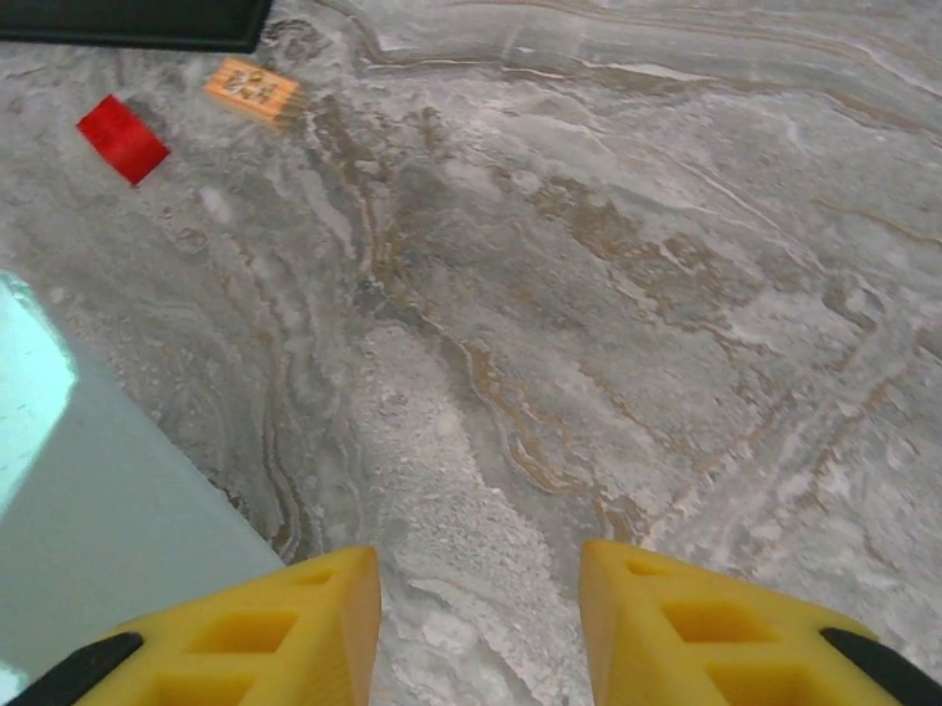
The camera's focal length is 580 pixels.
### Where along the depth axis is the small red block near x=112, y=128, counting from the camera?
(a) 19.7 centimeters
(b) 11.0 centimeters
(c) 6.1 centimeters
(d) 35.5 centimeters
(d)

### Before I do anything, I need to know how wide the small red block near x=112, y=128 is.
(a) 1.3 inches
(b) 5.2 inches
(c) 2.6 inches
(a)

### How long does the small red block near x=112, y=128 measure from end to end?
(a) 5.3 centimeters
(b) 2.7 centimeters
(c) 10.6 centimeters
(a)

